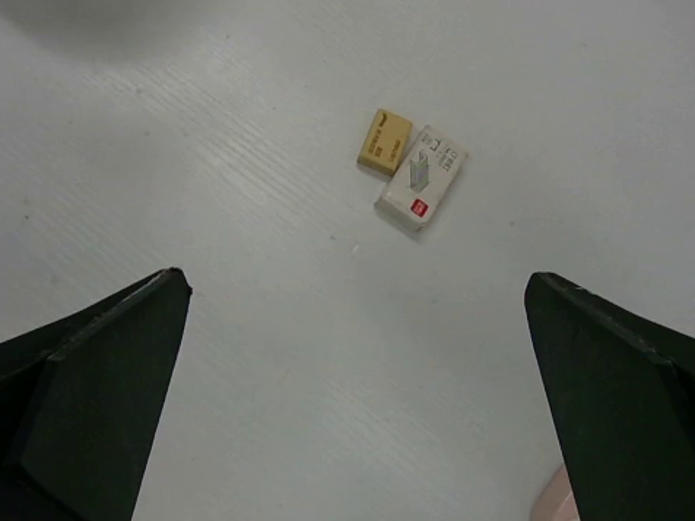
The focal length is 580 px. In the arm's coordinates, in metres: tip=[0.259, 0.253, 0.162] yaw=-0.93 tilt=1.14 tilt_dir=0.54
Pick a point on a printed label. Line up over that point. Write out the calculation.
Printed label: pixel (424, 178)
Spot straight below the gripper: (292, 325)
Offset right in the image ≈ 0.071 m
Offset up in the image ≈ 0.080 m
Image right, in the arm's axes = (cos(yaw), sin(yaw)) = (cos(-0.93), sin(-0.93)) = (0.598, -0.802)
Image up, in the arm's axes = (-sin(yaw), cos(yaw)) = (0.802, 0.598)
Move = offset right · image right + offset up · image up = 0.071 · (0.598, -0.802) + 0.080 · (0.802, 0.598) = (0.107, -0.009) m
Target = tip + move = (0.259, 0.253) + (0.107, -0.009) = (0.366, 0.244) m
Distance to move = √(0.107² + (-0.009)²) = 0.107 m
Lined up to begin with (within 0.02 m)? 0.107 ≥ 0.02, so no
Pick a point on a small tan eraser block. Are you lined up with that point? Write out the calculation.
Small tan eraser block: pixel (386, 140)
Spot straight below the gripper: (292, 325)
Offset right in the image ≈ 0.050 m
Offset up in the image ≈ 0.102 m
Image right, in the arm's axes = (cos(yaw), sin(yaw)) = (cos(-0.93), sin(-0.93)) = (0.598, -0.802)
Image up, in the arm's axes = (-sin(yaw), cos(yaw)) = (0.802, 0.598)
Move = offset right · image right + offset up · image up = 0.050 · (0.598, -0.802) + 0.102 · (0.802, 0.598) = (0.112, 0.021) m
Target = tip + move = (0.259, 0.253) + (0.112, 0.021) = (0.371, 0.274) m
Distance to move = √(0.112² + 0.021²) = 0.114 m
Lined up (within 0.02 m)? 0.114 ≥ 0.02, so no
